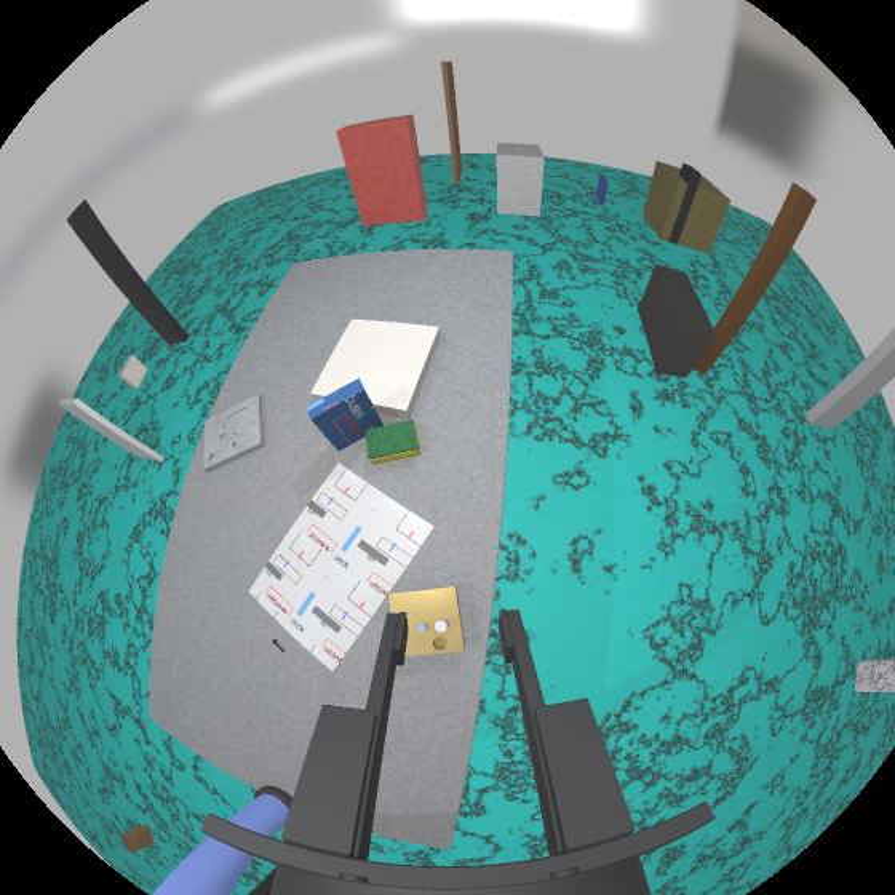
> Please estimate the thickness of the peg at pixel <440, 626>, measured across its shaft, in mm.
16
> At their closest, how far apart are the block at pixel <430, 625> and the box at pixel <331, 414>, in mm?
271
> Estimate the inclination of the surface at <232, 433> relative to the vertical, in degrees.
88
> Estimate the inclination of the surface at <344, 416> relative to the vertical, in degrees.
0
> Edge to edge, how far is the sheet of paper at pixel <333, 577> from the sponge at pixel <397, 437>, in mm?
31
